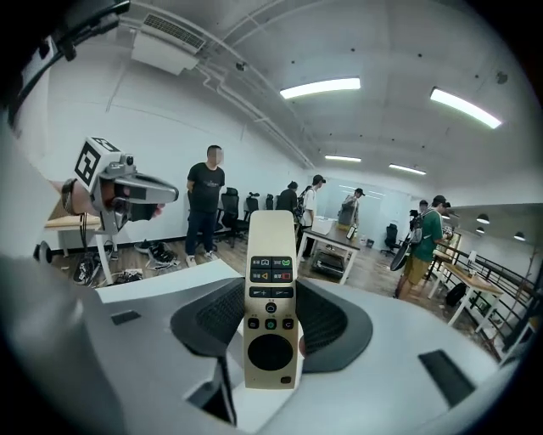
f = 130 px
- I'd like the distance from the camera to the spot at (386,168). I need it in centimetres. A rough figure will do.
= 378
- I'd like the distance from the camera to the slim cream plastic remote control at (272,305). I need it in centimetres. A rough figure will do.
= 9
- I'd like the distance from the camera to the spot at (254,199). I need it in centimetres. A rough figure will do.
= 357
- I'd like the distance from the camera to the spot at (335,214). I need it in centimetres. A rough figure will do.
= 508
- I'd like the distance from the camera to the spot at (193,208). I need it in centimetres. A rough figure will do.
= 155
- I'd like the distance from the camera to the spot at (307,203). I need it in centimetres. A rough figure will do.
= 218
